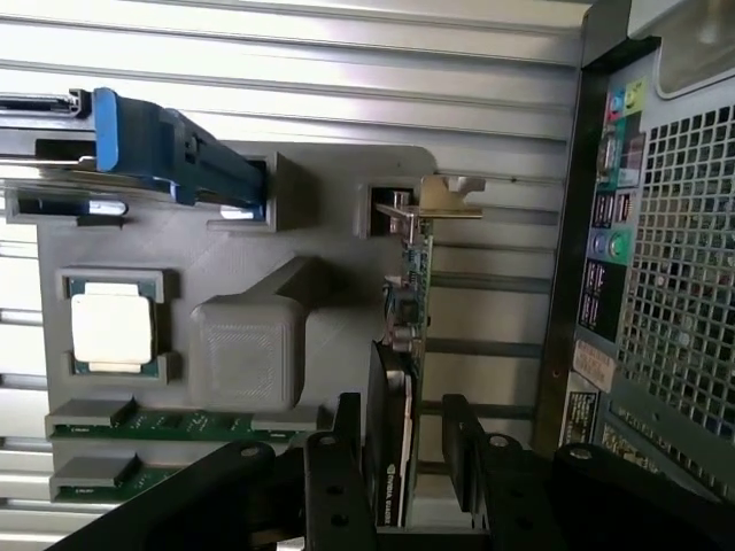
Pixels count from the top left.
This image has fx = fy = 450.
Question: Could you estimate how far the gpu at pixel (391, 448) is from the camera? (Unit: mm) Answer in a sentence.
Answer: The depth is 189 mm.

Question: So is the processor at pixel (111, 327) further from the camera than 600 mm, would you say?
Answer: no

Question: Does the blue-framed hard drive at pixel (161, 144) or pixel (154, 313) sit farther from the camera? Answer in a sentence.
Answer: Pixel (154, 313) is deeper.

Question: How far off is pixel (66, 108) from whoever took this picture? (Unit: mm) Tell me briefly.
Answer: Maybe 95 mm.

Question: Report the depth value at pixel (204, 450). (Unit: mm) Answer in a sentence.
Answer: The depth is 263 mm.

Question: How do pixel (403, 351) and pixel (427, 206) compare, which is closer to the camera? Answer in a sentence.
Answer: Pixel (427, 206) sits closer.

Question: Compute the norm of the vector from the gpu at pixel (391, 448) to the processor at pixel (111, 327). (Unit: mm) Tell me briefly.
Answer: Approximately 162 mm.

